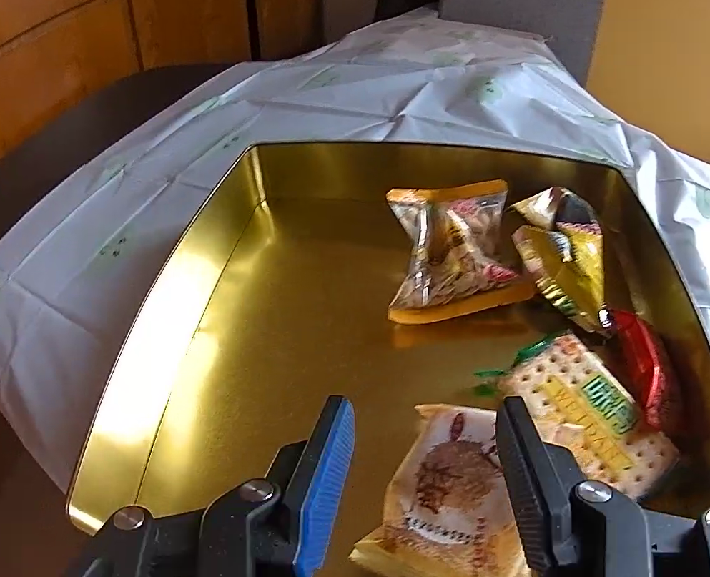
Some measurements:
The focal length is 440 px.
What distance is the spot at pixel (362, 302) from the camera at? Depth: 25.9cm.
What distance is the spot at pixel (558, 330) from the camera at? Depth: 23.3cm.
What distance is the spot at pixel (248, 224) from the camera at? Depth: 32.0cm.
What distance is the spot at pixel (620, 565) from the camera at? Depth: 4.9cm.
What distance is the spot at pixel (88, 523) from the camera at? Depth: 13.9cm.
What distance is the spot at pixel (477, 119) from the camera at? Depth: 41.6cm.
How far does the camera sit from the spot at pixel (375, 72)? That's 52.9cm.
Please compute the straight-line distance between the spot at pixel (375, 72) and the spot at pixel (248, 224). Straight line: 32.9cm.
